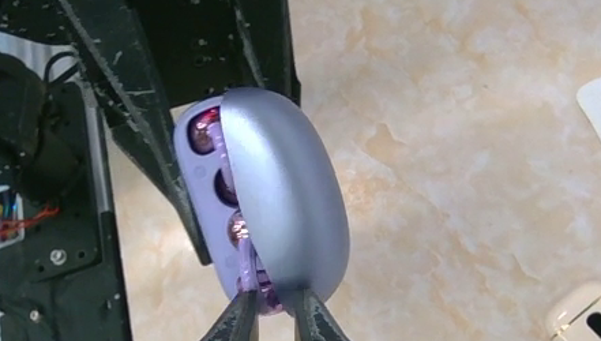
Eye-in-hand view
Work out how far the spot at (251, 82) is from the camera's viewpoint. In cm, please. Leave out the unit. 20.1
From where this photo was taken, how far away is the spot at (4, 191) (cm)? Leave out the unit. 56.3
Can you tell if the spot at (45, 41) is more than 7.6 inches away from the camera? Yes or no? Yes
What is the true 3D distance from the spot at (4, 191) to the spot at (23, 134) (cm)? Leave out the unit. 15.1
